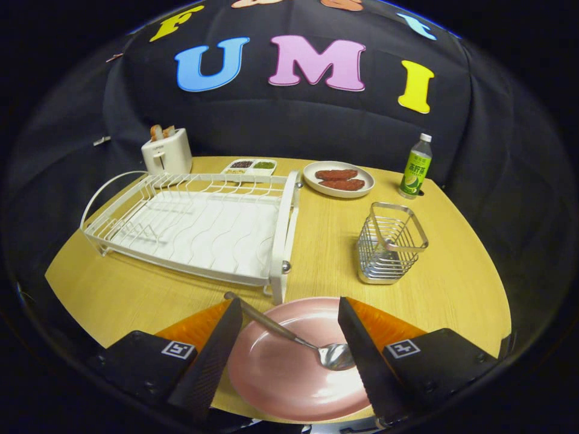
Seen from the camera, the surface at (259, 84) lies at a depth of 558 millimeters.
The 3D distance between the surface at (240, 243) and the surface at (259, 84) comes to 651 millimeters.
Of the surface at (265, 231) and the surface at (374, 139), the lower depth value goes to the surface at (265, 231).
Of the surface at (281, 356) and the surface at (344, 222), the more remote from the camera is the surface at (344, 222).
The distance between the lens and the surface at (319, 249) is 331 millimeters.
